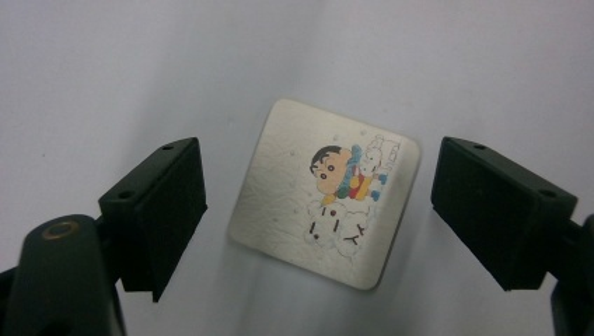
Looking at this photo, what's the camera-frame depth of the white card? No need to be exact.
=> 5 inches
